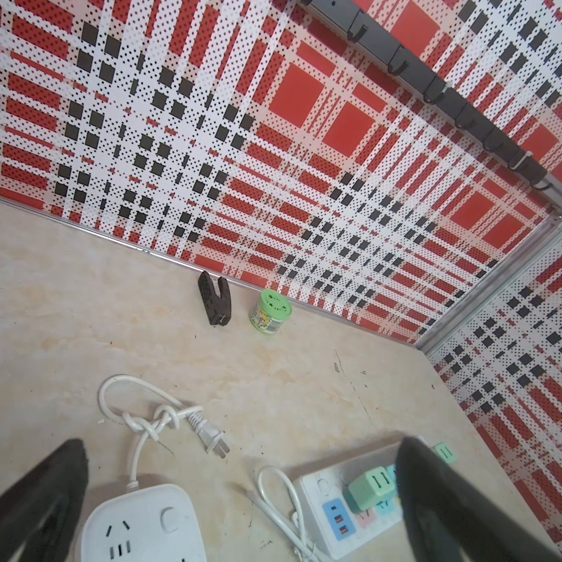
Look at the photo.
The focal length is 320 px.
(1) If a robot mixed up left and right and fetched what it thought was the right one of the white power strip at pixel column 145, row 525 and the teal plug at pixel column 373, row 488 in this image, which would it bring, the white power strip at pixel column 145, row 525 or the teal plug at pixel column 373, row 488?
Solution: The white power strip.
(2) If the teal plug at pixel column 373, row 488 started tipping sideways toward the white power strip at pixel column 145, row 525, which side of the teal plug at pixel column 373, row 488, right or left as the camera sees it, would need a brace?
Solution: Left.
